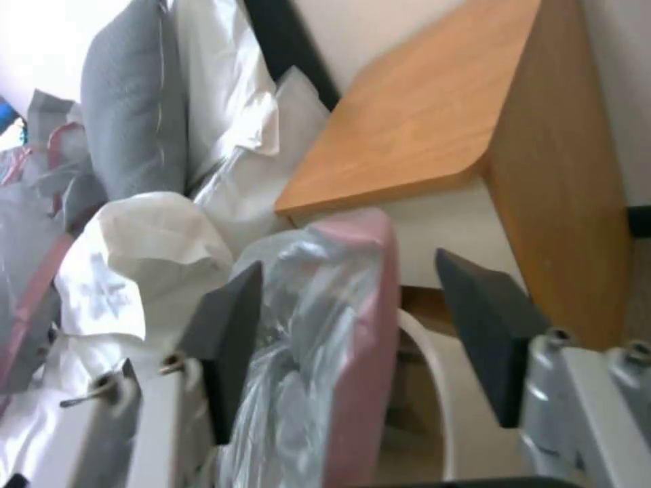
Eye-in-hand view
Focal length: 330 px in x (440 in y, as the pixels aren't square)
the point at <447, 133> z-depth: 36 cm
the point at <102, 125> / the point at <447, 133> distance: 66 cm
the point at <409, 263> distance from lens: 48 cm
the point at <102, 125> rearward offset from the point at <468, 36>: 20 cm
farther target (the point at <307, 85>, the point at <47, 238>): the point at <307, 85>
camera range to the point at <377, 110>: 54 cm
